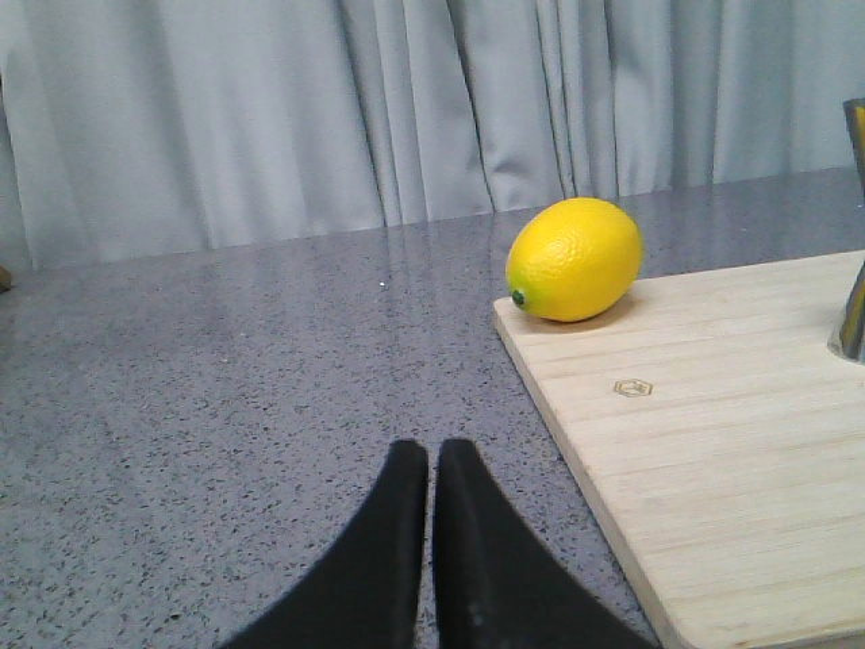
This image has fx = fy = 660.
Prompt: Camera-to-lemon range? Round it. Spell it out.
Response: Thirty-five centimetres.

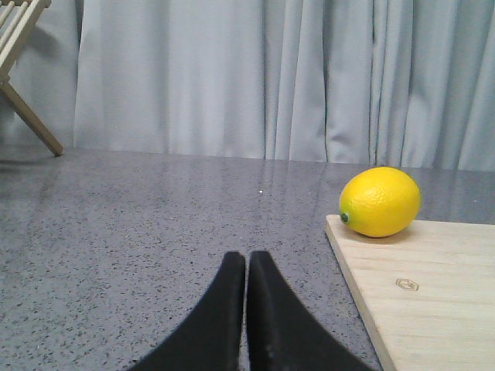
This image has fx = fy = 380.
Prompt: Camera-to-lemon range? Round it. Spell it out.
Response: Thirty-five centimetres.

